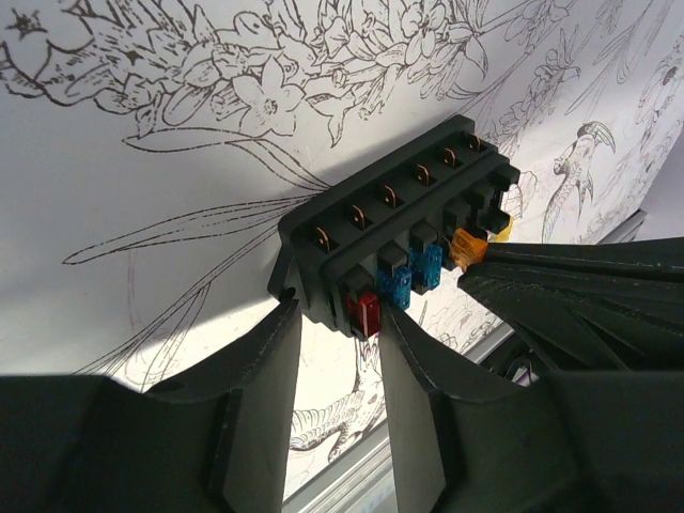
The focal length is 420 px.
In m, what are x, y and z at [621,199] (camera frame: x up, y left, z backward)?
(0.065, -0.308, -0.458)

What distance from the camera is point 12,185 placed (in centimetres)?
8.4

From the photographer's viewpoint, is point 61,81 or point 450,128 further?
point 450,128

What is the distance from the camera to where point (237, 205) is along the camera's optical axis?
4.88 inches

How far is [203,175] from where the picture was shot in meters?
0.11

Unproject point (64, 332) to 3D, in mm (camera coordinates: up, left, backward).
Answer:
(-19, 72, -108)

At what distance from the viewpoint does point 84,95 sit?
8.5cm

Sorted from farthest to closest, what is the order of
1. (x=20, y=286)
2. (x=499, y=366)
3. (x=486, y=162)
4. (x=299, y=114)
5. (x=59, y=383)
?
(x=499, y=366) → (x=486, y=162) → (x=299, y=114) → (x=20, y=286) → (x=59, y=383)

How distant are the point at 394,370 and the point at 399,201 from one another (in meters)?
0.06

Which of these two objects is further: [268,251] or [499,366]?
[499,366]

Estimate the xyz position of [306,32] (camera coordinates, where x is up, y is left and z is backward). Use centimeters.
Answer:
(6.0, 1.0, -11.0)

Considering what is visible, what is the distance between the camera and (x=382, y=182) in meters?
0.15

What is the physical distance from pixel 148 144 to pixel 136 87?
0.01 m

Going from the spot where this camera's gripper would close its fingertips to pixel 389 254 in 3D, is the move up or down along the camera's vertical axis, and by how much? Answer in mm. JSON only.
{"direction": "up", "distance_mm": 19}

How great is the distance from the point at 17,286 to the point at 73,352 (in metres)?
0.03

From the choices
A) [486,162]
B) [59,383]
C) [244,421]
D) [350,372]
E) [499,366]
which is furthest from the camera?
[499,366]

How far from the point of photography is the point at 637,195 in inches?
19.86

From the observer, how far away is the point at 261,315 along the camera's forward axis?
15.7 cm

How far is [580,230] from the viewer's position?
16.08 inches

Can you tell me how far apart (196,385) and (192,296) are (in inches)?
2.42

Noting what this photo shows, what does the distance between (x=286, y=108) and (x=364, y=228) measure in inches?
1.81

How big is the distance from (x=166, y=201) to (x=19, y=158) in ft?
0.10

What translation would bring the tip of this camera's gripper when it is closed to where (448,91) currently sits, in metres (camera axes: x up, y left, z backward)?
(0.083, -0.047, -0.012)

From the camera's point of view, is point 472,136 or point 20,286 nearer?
point 20,286

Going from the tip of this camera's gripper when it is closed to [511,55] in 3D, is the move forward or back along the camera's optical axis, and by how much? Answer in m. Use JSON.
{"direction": "forward", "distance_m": 0.027}

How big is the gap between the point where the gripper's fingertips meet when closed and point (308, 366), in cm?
5.9

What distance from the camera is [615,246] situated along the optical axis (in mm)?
139
